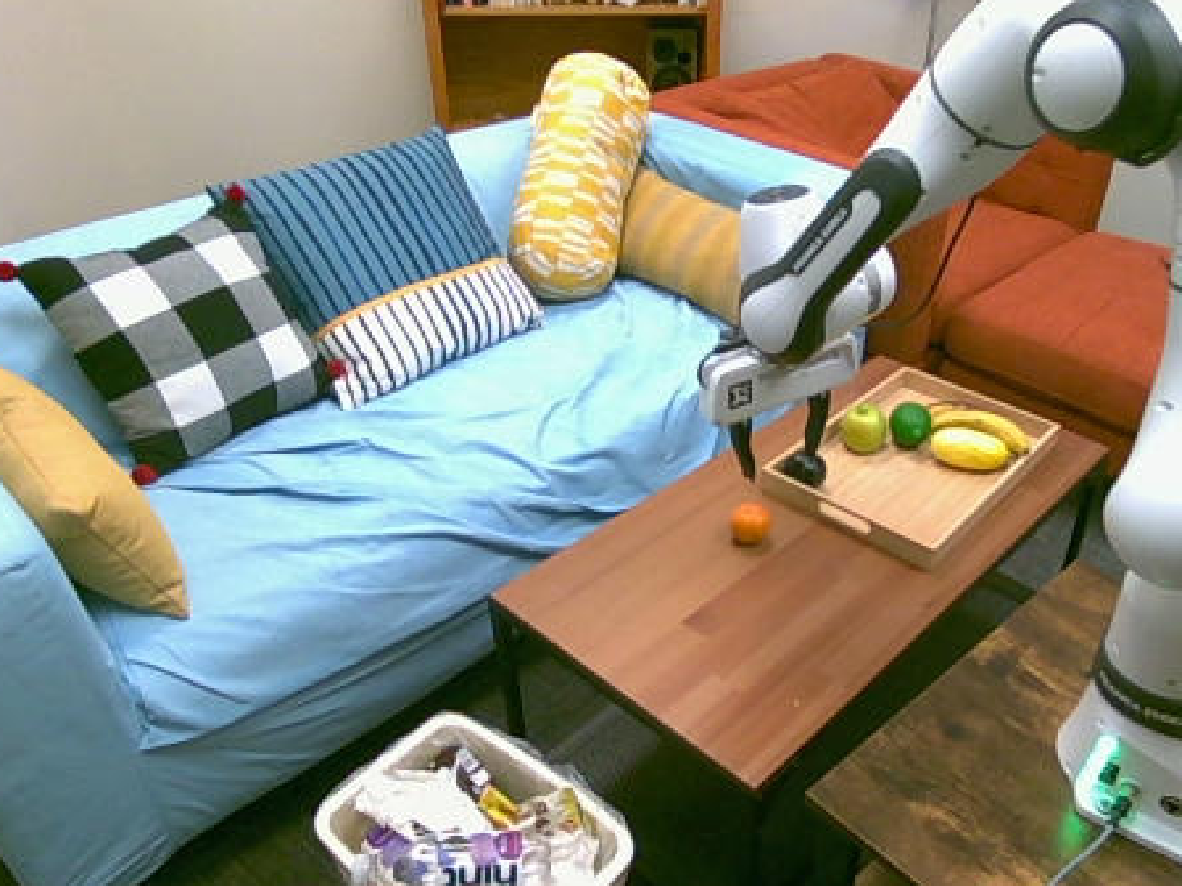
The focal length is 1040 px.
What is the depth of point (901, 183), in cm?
87.4
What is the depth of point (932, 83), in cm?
84.1
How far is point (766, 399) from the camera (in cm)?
120.6
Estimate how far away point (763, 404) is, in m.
1.208
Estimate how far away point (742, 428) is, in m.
1.221
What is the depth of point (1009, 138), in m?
0.844
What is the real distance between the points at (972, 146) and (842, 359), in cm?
40.7
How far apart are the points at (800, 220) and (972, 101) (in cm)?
27.2
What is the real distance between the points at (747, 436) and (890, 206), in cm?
40.5
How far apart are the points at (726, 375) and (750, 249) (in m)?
0.144
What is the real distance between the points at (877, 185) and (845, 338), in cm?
33.7
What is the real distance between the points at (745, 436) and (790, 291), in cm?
28.2
